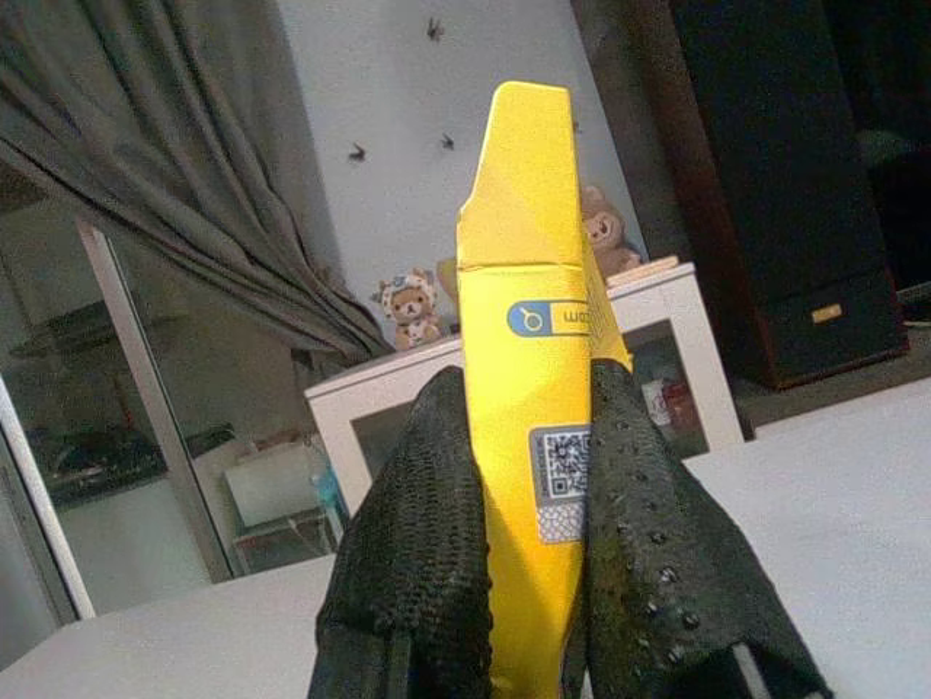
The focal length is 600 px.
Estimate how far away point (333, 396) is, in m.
1.088
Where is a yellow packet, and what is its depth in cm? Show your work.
Pixel: (531, 290)
Edge pixels: (525, 83), (567, 634)
Size in pixels = √((567 − 525)² + (634 − 83)²) = 553 px
Physical size ≈ 7.8 cm
Depth = focal length × physical size ÷ size in pixels = 600 × 7.8 ÷ 553 = 8.5 cm
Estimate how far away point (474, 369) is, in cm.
7.8
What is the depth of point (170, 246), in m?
1.334
